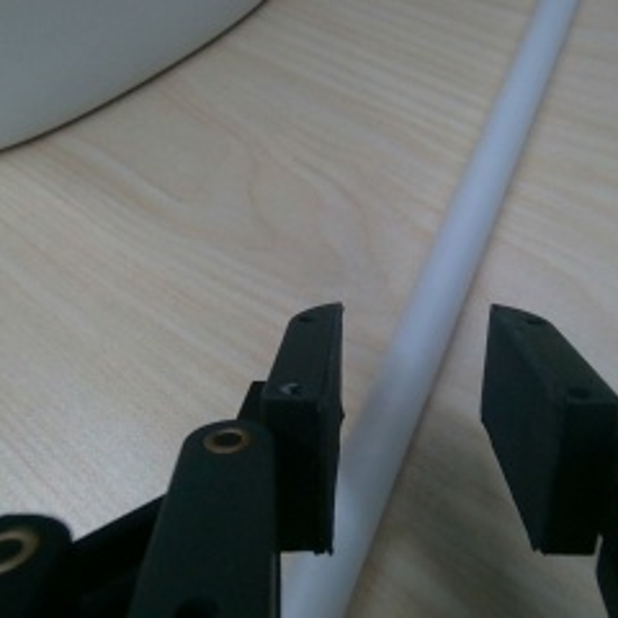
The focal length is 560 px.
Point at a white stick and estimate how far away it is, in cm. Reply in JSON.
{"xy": [320, 578], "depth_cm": 8.6}
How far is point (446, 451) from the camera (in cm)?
11.9
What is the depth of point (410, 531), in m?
0.11
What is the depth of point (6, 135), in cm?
17.2
